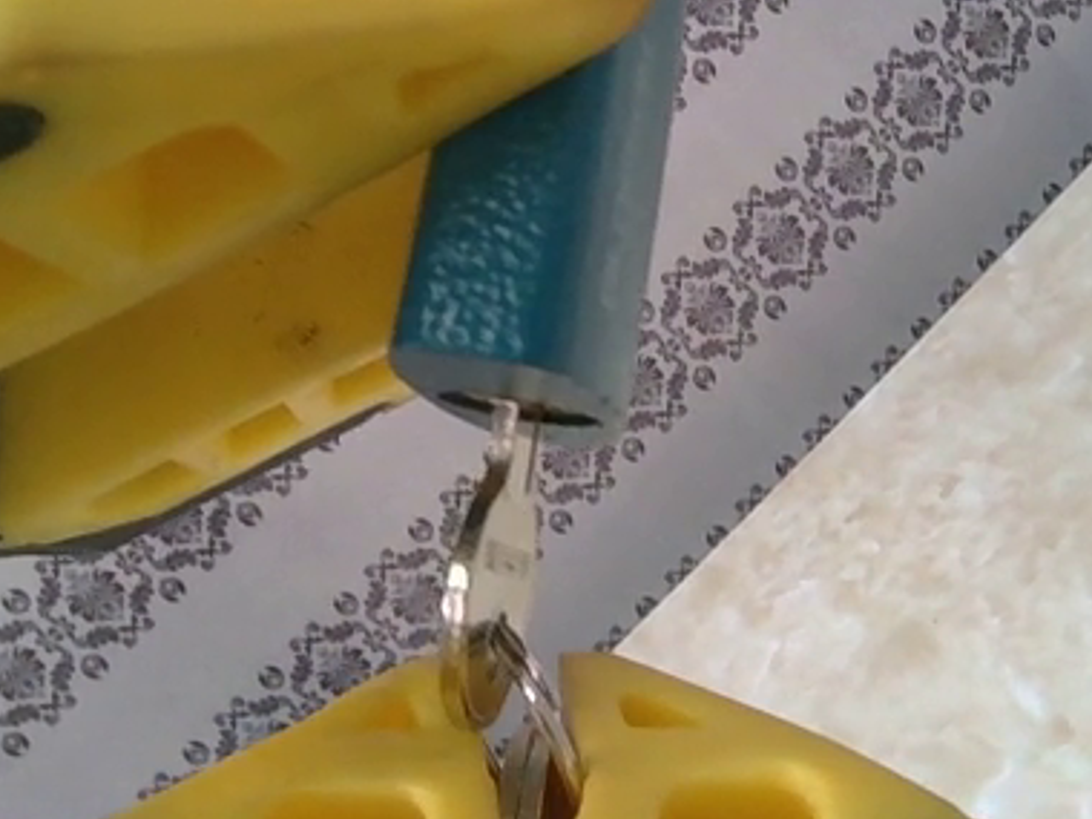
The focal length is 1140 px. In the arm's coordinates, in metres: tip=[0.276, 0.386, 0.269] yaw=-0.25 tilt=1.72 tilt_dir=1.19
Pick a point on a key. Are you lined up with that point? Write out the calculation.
Key: at (487, 558)
Going straight down, the gripper lands: below the image
Offset right in the image ≈ 0.013 m
Offset up in the image ≈ -0.011 m (as if seen from straight overhead; perspective puts the point's pixel above the landing spot)
Image right, in the arm's axes = (cos(yaw), sin(yaw)) = (cos(-0.25), sin(-0.25)) = (0.969, -0.247)
Image up, in the arm's axes = (-sin(yaw), cos(yaw)) = (0.247, 0.969)
Move = offset right · image right + offset up · image up = 0.013 · (0.969, -0.247) + (-0.011) · (0.247, 0.969) = (0.010, -0.014) m
Target = tip + move = (0.276, 0.386) + (0.010, -0.014) = (0.286, 0.372) m
Length of the move = √(0.010² + (-0.014)²) = 0.017 m
Lined up (within 0.02 m)? 0.017 < 0.02, so yes
